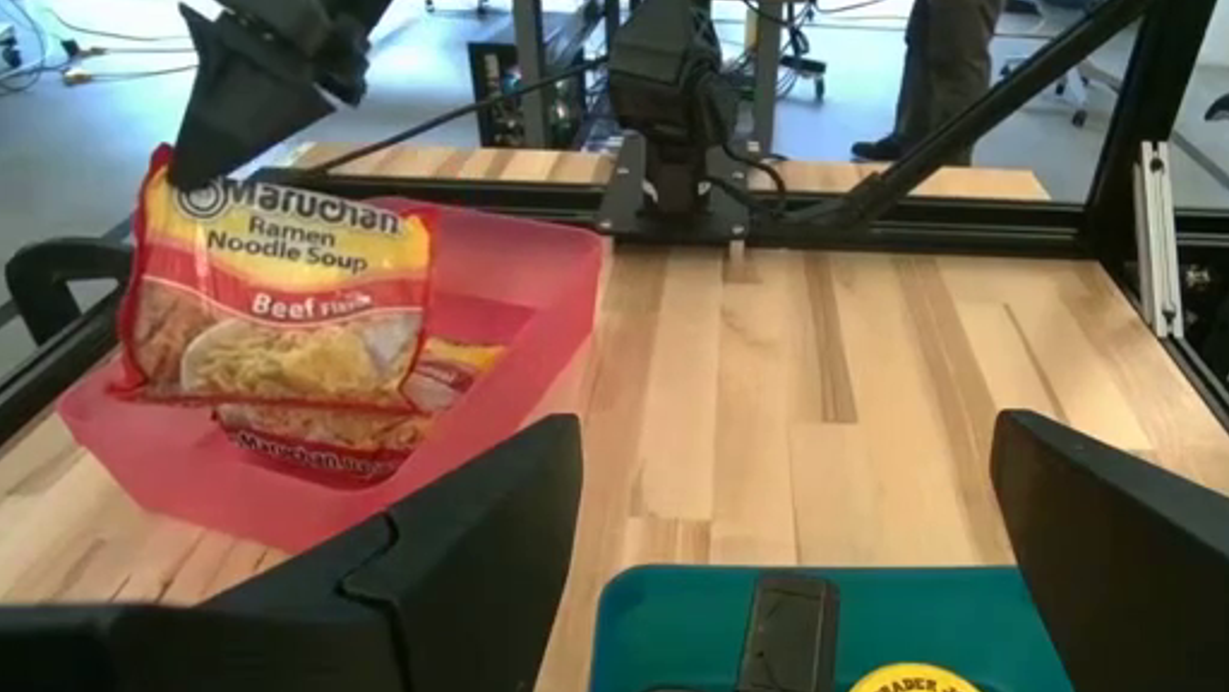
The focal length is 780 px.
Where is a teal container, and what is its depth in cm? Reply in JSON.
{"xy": [951, 618], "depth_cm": 31.5}
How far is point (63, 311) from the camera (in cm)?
55.2
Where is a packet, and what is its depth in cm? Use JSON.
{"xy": [274, 308], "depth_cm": 35.8}
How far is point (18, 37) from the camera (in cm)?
341.8
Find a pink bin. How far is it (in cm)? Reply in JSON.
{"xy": [262, 512], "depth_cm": 36.8}
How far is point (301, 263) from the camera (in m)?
0.361
